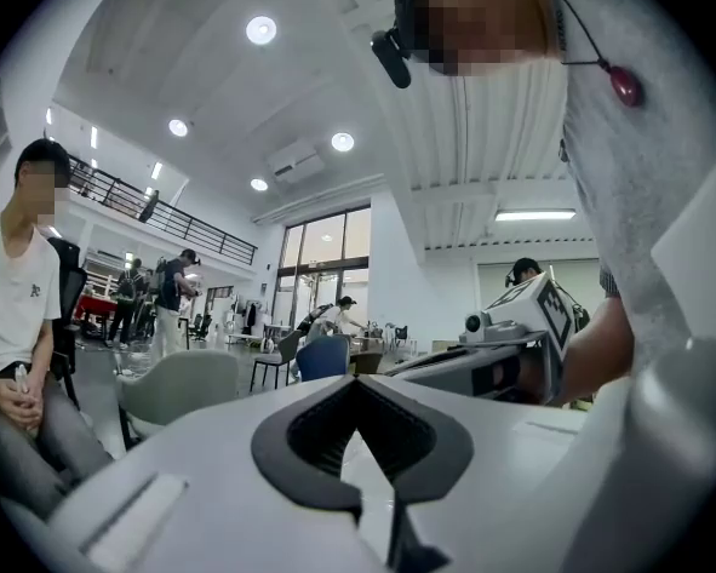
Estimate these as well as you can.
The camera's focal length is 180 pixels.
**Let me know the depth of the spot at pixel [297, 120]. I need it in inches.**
Approx. 124.9 in

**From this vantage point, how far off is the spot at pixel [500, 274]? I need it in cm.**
Approx. 326.4 cm

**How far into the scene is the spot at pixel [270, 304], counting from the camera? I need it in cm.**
Approx. 544.1 cm

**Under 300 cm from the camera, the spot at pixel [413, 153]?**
Yes

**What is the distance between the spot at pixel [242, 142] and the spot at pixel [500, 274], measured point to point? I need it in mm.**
Approx. 6930 mm

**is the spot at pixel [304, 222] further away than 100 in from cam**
Yes

